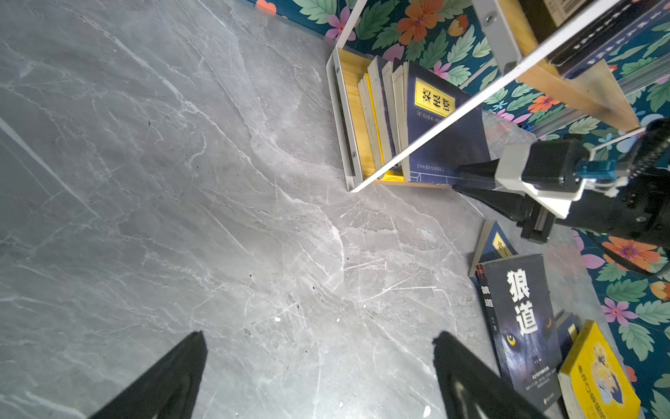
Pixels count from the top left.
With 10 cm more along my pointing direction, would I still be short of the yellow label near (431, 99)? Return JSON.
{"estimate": true}
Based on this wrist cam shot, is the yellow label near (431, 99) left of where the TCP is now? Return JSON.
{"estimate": false}
